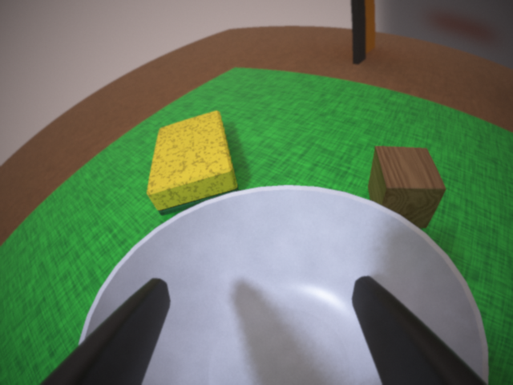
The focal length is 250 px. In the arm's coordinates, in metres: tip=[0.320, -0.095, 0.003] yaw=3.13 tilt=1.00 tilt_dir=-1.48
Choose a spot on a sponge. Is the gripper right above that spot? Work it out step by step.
Sponge: at (191, 164)
Spot straight below the gripper: (274, 325)
Error right in the picture ~ -0.059 m
Error up in the picture ~ 0.117 m
Picture right, in the arm's axes = (cos(yaw), sin(yaw)) = (cos(3.13), sin(3.13)) = (-1.000, 0.012)
Picture up, in the arm's axes = (-sin(yaw), cos(yaw)) = (-0.012, -1.000)
Move = error right * picture right + error up * picture up = -0.059 * (-1.000, 0.012) + 0.117 * (-0.012, -1.000) = (0.058, -0.118) m
Target = tip + move = (0.320, -0.095) + (0.058, -0.118) = (0.378, -0.213) m
Distance to move = sqrt(0.058**2 + (-0.118)**2) = 0.131 m
Lined up (within 0.02 m)? 0.131 >= 0.02, so no
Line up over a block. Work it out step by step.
Block: at (406, 183)
Spot straight below the gripper: (274, 325)
Error right in the picture ~ 0.084 m
Error up in the picture ~ 0.060 m
Picture right, in the arm's axes = (cos(yaw), sin(yaw)) = (cos(3.13), sin(3.13)) = (-1.000, 0.012)
Picture up, in the arm's axes = (-sin(yaw), cos(yaw)) = (-0.012, -1.000)
Move = error right * picture right + error up * picture up = 0.084 * (-1.000, 0.012) + 0.060 * (-0.012, -1.000) = (-0.085, -0.059) m
Target = tip + move = (0.320, -0.095) + (-0.085, -0.059) = (0.235, -0.154) m
Distance to move = sqrt((-0.085)**2 + (-0.059)**2) = 0.103 m
Lined up before the move (within 0.02 m)? 0.103 >= 0.02, so no
